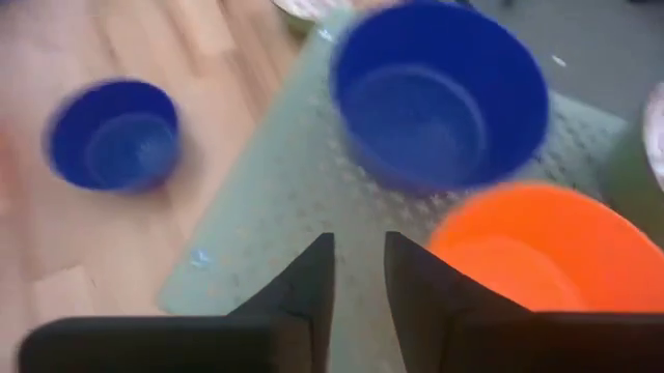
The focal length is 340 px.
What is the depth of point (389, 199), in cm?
20.2
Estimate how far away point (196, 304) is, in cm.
17.0
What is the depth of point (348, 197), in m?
0.200
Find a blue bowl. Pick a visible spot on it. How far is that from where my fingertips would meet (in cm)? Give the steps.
Where the fingertips would meet: pixel (361, 245), depth ≈ 10.9 cm
Blue bowl: pixel (439, 87), depth ≈ 22.9 cm
Forward = object depth - fingertip depth = 22.9 - 10.9 = 12.0 cm
Right of the fingertips ≈ 6.5 cm
Down from the fingertips ≈ -8.7 cm
Distance = sqrt(forward^2 + right^2 + down^2) = sqrt(12.0^2 + 6.5^2 + (-8.7)^2) = 16.2 cm
